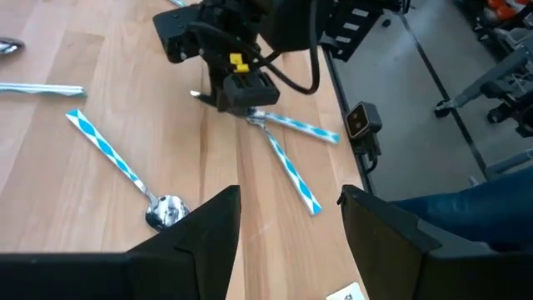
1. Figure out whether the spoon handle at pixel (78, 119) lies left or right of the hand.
left
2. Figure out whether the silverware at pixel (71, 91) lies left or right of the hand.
left
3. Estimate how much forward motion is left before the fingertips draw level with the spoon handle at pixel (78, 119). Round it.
21 centimetres
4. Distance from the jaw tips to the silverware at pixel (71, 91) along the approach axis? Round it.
23 centimetres
